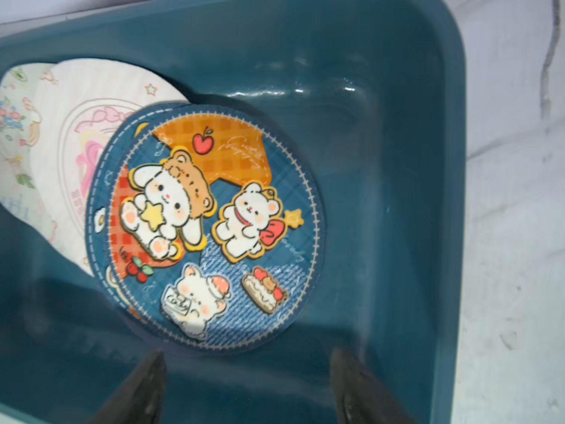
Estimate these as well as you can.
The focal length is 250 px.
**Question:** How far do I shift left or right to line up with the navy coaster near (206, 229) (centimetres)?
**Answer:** Left: 3.2 cm

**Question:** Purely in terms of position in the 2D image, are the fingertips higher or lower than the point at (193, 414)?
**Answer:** Higher

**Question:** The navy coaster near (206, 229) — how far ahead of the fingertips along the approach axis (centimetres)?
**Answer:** ~10.8 cm

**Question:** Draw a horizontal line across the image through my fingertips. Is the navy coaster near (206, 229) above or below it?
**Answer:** Above

